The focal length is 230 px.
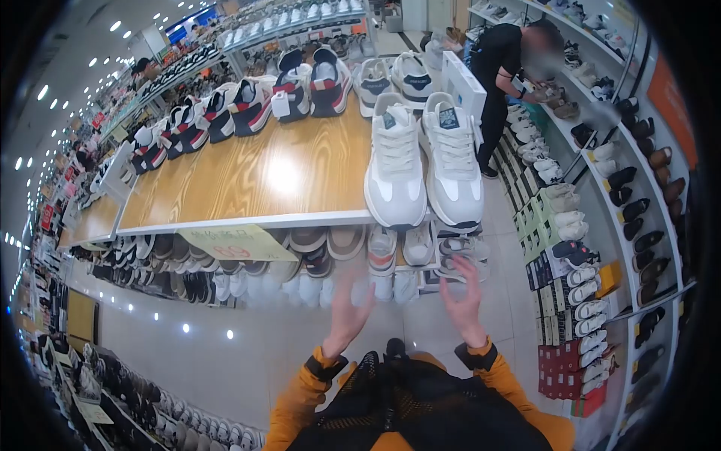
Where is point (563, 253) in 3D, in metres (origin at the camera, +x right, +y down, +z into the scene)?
(1.216, 0.174, 0.906)

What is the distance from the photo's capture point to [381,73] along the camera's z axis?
18.30 inches

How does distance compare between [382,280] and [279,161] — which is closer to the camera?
[279,161]

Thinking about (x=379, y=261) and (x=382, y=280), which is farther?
(x=382, y=280)

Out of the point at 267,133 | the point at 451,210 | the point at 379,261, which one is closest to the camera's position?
the point at 451,210

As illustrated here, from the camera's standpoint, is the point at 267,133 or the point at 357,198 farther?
the point at 267,133

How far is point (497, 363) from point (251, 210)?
1.908 ft

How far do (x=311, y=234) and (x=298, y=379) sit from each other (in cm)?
34.5

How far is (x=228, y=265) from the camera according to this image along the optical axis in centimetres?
72.8

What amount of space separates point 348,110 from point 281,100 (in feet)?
0.567

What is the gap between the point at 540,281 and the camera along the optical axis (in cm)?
112.4

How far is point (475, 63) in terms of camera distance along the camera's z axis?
1.055 meters

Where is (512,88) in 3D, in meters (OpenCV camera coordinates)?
(0.988, -0.833, 0.989)

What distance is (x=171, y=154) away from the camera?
1.887ft

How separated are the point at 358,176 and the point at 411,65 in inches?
13.29

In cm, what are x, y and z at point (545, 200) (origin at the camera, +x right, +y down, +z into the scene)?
(125.7, -14.6, 111.2)

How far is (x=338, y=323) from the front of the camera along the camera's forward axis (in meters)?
0.409

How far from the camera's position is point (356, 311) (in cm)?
40.8

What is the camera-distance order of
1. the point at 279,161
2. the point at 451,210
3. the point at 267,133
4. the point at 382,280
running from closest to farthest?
the point at 451,210
the point at 279,161
the point at 267,133
the point at 382,280

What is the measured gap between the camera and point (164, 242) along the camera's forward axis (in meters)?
0.689

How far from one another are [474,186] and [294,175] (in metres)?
0.345

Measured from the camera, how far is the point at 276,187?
17.96 inches

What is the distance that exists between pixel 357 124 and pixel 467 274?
1.317 feet
